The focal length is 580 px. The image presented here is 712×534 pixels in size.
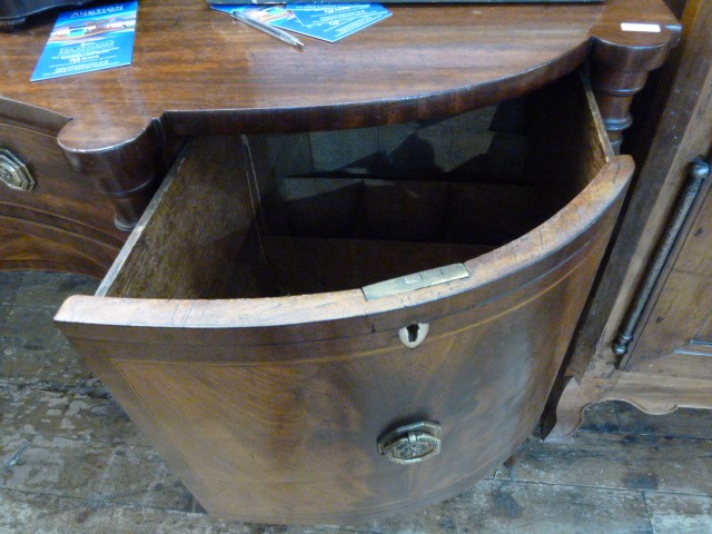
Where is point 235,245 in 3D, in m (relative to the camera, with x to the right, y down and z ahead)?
(-0.16, -0.03, 0.75)

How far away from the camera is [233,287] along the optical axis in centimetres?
73

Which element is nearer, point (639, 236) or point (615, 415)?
point (639, 236)

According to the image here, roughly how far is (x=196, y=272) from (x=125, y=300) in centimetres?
26

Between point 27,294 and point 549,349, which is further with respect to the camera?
point 27,294

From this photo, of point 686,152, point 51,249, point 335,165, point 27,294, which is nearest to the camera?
point 686,152

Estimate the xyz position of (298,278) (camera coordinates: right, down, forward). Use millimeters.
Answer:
(-86, 18, 868)

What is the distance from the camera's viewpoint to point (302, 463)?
18.4 inches

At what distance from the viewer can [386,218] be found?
0.89 metres

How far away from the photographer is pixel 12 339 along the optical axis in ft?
3.68

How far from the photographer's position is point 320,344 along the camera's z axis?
350 millimetres

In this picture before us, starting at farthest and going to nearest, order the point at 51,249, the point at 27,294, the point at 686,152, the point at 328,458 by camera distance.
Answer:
the point at 27,294 > the point at 51,249 > the point at 686,152 > the point at 328,458

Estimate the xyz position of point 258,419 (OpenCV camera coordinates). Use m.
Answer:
(-0.07, 0.11, 0.42)

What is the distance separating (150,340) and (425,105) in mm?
295

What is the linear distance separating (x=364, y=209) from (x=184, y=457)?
0.51 metres

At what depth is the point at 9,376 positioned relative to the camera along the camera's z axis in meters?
1.06

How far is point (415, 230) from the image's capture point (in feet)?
2.96

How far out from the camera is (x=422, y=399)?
42 cm

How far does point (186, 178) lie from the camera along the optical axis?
1.84ft

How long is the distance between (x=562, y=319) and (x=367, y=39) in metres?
0.33

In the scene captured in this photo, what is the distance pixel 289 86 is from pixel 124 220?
203mm

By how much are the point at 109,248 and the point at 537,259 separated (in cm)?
53

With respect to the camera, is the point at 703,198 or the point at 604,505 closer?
the point at 703,198
